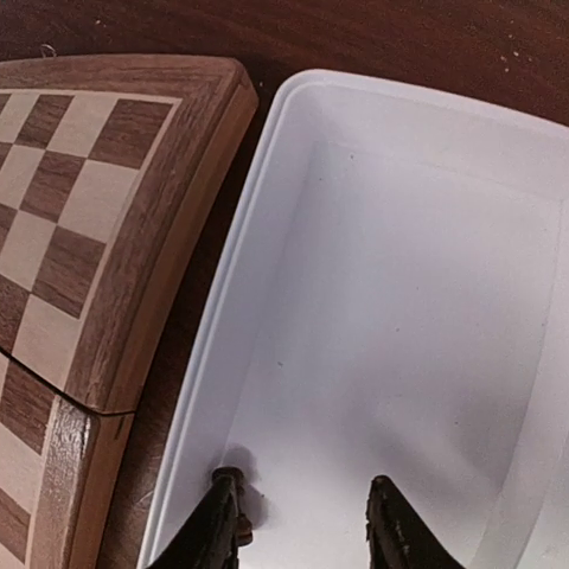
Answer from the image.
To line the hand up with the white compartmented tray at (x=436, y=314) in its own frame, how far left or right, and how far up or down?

4.6 cm to the right / 2.4 cm up

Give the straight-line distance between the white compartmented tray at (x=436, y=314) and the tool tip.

about 7.4 cm

